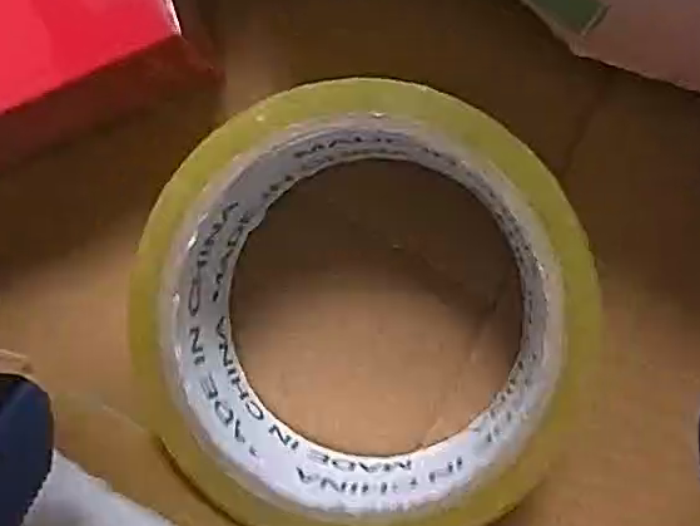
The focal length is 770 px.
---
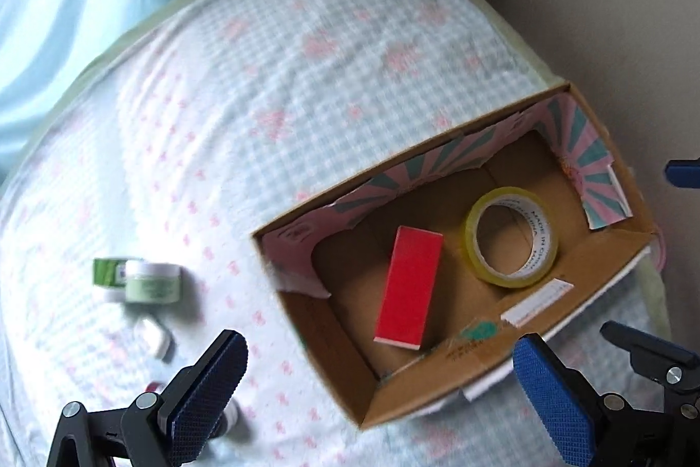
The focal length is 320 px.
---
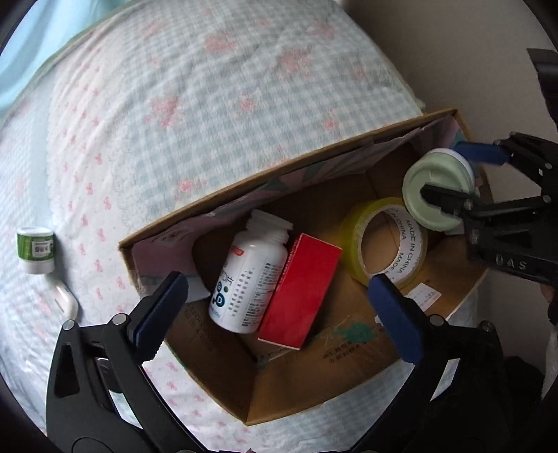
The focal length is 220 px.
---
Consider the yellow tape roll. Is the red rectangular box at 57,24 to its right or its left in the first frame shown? Left
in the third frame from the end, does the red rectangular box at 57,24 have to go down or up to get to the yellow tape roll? Down
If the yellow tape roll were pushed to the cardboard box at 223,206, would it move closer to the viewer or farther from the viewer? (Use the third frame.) Closer
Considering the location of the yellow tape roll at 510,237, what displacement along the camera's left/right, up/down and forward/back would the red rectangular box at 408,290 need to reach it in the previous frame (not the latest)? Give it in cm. Right 11.4 cm, up 4.6 cm, forward 4.3 cm
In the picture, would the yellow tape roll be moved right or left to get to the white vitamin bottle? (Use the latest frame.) Left
